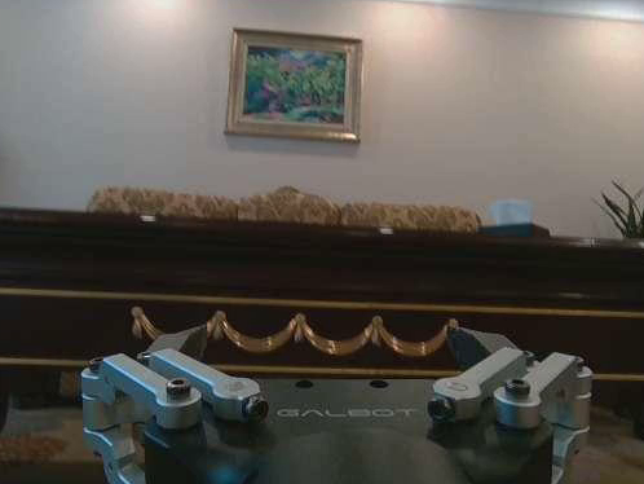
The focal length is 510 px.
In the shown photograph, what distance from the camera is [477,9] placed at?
3223 mm

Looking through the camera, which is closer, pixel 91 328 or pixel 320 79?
pixel 91 328

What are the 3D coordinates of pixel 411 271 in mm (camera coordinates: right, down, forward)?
(127, 41, 724)

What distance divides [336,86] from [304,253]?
8.256 feet

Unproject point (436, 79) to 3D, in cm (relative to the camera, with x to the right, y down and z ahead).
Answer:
(71.0, -100.8, 311.9)

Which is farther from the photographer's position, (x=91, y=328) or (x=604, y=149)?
(x=604, y=149)

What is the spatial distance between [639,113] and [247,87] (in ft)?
8.177

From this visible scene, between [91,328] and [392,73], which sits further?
[392,73]

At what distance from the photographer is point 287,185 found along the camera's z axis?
2917mm

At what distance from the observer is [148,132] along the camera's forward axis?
9.376ft

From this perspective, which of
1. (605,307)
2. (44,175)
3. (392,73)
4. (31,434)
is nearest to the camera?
(605,307)

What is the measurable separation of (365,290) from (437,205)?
93.72 inches

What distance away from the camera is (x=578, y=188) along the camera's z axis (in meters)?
3.123

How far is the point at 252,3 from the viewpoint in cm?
304.4

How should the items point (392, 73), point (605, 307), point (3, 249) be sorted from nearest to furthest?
point (3, 249) < point (605, 307) < point (392, 73)

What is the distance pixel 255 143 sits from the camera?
115.36 inches

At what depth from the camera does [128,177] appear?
280.6 centimetres

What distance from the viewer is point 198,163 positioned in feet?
9.420

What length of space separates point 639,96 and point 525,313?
3247mm

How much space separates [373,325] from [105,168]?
250.7 cm

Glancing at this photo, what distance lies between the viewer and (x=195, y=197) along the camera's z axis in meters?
2.595

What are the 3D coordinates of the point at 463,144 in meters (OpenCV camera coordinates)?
(0.859, -0.595, 3.078)

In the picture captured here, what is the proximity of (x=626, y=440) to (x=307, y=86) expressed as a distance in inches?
91.33
